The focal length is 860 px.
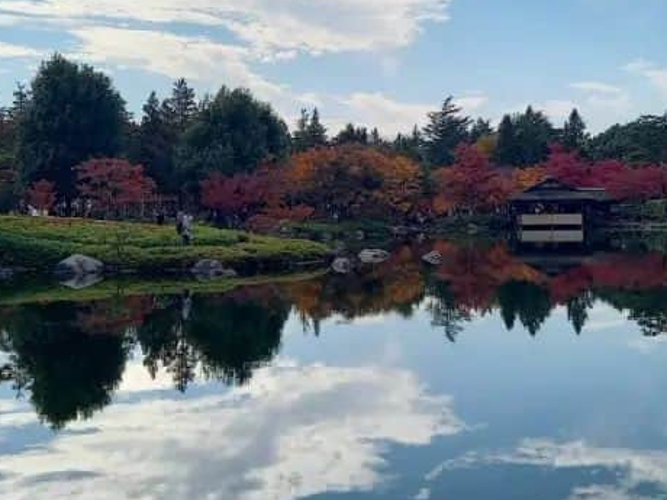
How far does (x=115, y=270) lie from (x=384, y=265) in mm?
13710

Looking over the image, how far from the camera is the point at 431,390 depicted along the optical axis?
1675 centimetres

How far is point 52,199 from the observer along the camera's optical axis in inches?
2320

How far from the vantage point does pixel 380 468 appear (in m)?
12.0

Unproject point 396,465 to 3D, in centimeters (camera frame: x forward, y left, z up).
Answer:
(1211, -88, -292)

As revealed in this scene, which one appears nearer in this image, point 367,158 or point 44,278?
point 44,278

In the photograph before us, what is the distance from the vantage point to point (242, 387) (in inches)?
672

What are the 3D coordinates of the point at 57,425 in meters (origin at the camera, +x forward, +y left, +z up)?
(14.38, 4.39, -2.75)

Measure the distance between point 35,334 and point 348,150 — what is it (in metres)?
42.6

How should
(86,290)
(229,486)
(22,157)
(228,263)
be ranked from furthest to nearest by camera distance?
(22,157)
(228,263)
(86,290)
(229,486)

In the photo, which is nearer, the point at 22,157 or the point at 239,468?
the point at 239,468

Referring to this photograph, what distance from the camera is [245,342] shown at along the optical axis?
2220cm

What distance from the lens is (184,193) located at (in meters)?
62.2

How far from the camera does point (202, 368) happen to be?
1881 cm

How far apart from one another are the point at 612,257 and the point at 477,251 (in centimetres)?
924

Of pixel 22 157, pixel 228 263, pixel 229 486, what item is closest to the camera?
pixel 229 486

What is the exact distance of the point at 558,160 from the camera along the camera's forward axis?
72.2 m

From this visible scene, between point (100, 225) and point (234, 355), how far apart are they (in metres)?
28.1

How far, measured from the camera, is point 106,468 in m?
12.1

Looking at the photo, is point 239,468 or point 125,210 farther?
point 125,210

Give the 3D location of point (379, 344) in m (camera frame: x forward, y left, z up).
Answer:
(22.01, -1.18, -2.32)

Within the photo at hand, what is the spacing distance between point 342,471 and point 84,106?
52.1 m

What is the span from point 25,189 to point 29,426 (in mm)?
48632
